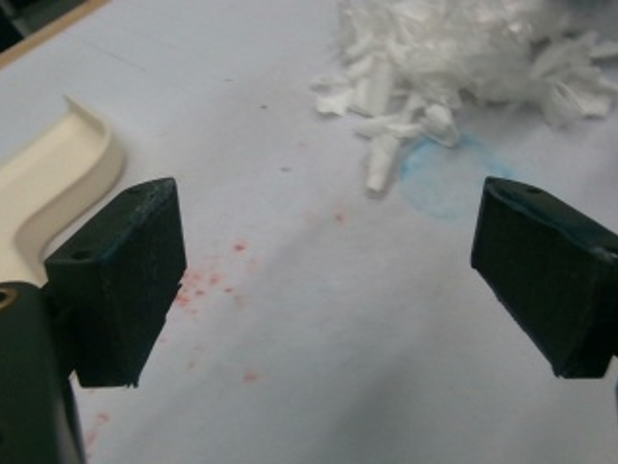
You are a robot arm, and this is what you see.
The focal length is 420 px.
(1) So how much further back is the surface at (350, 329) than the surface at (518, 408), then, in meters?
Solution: 0.027
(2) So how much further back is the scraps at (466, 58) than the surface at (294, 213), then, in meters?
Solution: 0.035
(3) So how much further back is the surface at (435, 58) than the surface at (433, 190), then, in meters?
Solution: 0.051
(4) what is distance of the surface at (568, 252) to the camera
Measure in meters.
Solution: 0.061
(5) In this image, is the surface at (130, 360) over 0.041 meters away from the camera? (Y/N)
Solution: Y.
